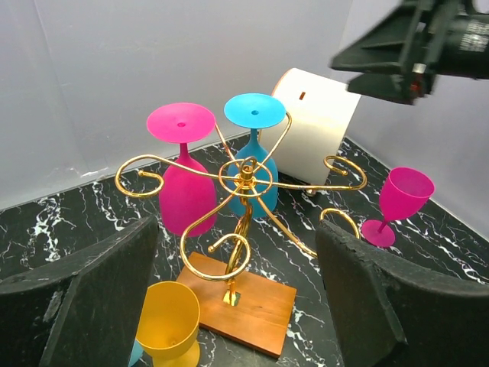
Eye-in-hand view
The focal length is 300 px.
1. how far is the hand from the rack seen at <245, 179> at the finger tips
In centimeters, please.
roughly 16.1 cm
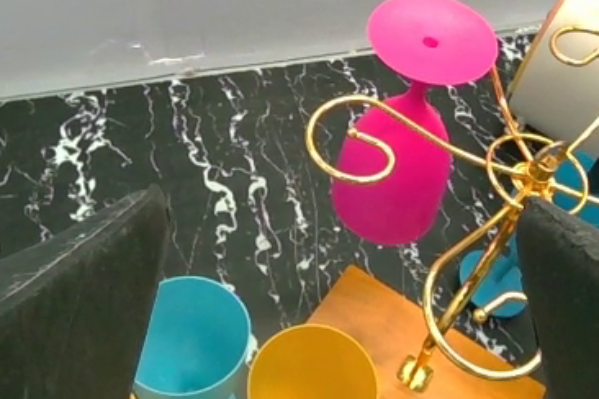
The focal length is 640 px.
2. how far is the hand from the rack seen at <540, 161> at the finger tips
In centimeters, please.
roughly 21.2 cm
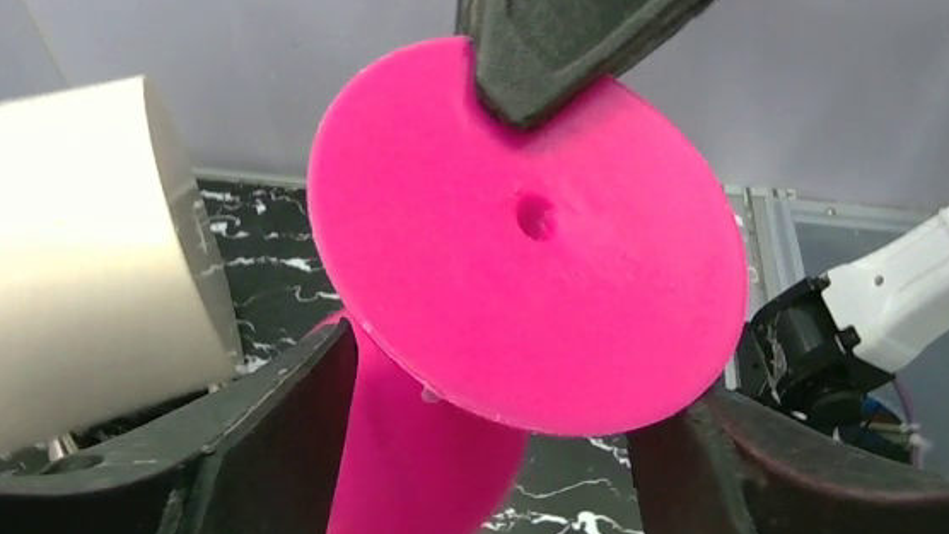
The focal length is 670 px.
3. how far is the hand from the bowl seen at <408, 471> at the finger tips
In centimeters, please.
roughly 4.8 cm
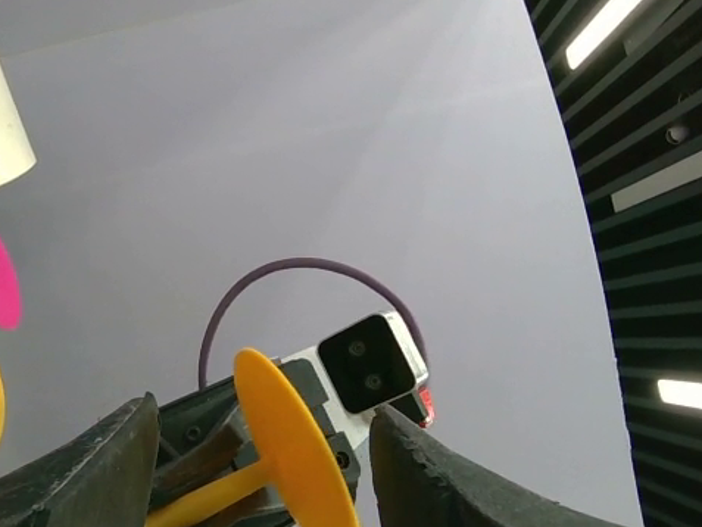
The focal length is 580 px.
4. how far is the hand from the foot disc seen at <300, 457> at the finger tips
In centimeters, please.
roughly 2.9 cm
